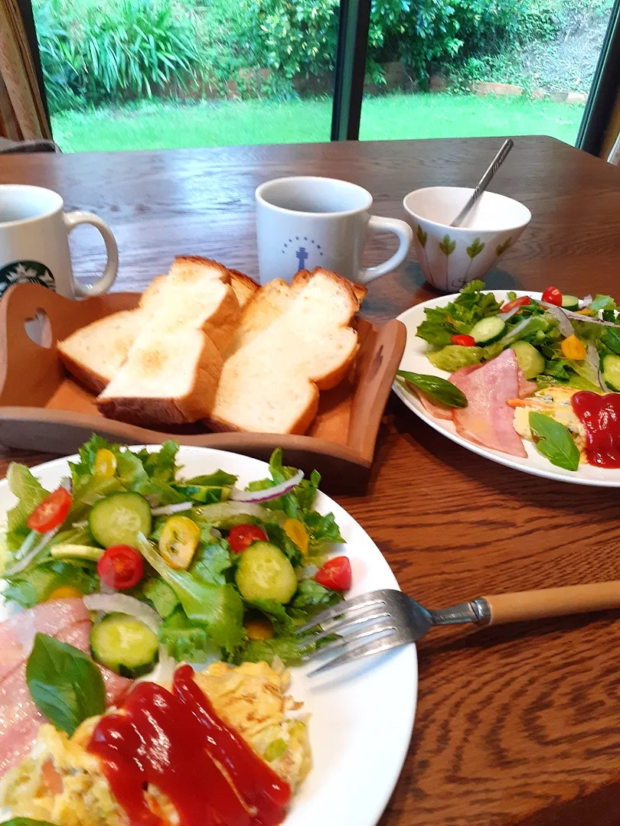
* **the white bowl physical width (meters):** 0.10
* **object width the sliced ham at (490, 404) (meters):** 0.06
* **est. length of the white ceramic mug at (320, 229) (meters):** 0.11
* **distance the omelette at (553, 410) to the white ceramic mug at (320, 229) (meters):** 0.20
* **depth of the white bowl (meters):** 0.64
